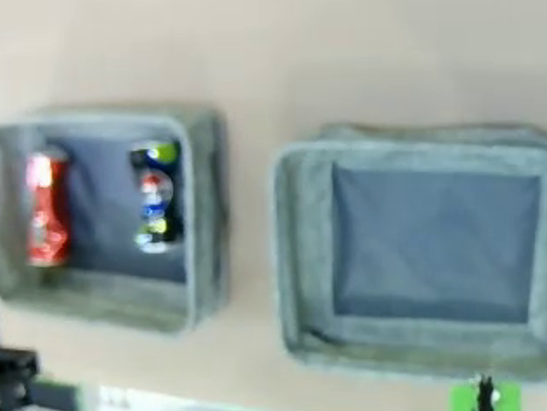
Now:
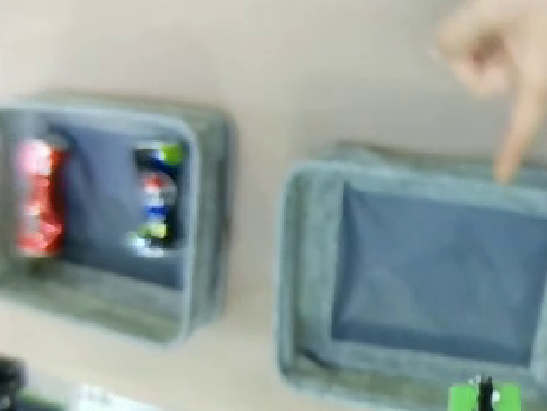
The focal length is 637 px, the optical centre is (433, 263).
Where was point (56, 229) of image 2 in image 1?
[61, 237]
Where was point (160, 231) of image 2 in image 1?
[160, 227]
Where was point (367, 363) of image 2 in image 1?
[371, 335]
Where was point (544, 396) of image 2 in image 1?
[544, 350]
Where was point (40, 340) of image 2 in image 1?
[55, 344]
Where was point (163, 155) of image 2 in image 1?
[157, 153]
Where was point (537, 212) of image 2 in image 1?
[520, 172]
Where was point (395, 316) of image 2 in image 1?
[393, 286]
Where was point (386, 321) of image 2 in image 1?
[386, 292]
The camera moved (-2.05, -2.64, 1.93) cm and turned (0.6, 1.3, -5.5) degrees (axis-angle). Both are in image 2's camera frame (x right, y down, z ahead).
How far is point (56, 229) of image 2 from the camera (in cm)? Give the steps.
In image 1: (61, 237)
Lens distortion: too large to triangulate
Depth: about 62.9 cm
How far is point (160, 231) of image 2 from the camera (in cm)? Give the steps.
In image 1: (160, 227)
Lens distortion: too large to triangulate
Depth: about 59.0 cm
